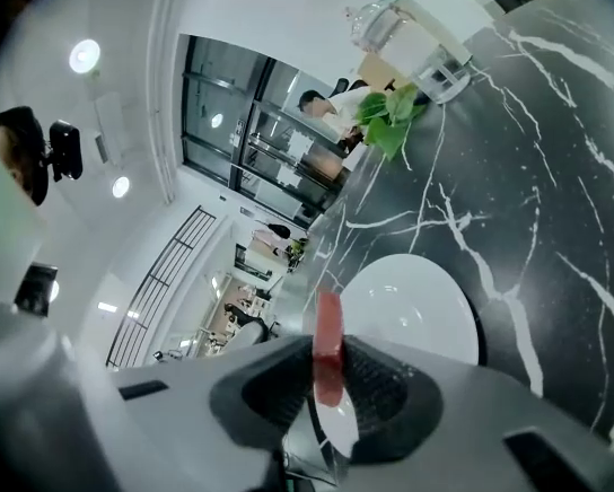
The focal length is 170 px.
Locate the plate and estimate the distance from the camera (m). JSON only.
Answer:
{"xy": [423, 305], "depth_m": 0.089}

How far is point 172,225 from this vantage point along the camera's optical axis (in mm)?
4471

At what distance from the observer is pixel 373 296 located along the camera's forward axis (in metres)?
0.14

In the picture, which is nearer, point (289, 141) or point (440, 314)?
point (440, 314)

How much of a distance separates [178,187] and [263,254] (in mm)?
3456

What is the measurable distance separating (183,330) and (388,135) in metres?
5.77

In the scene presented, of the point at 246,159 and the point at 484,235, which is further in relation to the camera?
the point at 246,159

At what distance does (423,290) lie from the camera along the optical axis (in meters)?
0.09

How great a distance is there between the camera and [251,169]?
395.0 centimetres

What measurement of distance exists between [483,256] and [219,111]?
15.122 ft

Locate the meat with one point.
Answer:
[330, 325]

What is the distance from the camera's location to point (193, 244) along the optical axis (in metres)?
4.49

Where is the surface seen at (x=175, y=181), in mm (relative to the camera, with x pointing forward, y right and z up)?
(4459, -4007, 1965)

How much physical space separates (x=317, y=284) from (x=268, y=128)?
12.674 ft

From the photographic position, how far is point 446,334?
0.220ft

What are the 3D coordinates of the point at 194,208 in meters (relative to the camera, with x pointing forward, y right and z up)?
(4.936, -3.540, 1.194)

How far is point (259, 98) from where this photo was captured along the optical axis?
106.65 inches

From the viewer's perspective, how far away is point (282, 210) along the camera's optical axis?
15.379ft

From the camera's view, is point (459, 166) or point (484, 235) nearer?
point (484, 235)
